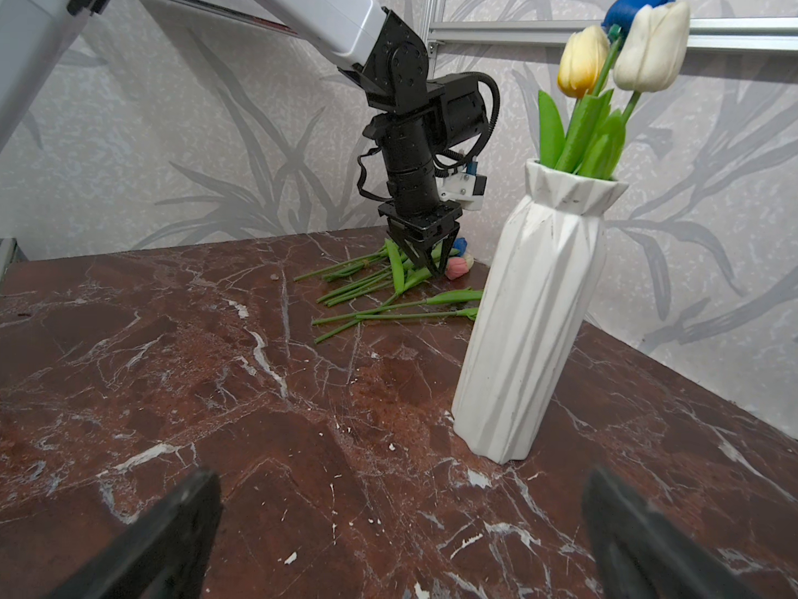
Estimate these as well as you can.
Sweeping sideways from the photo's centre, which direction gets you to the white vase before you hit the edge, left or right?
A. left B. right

B

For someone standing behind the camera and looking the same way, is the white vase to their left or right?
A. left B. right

B

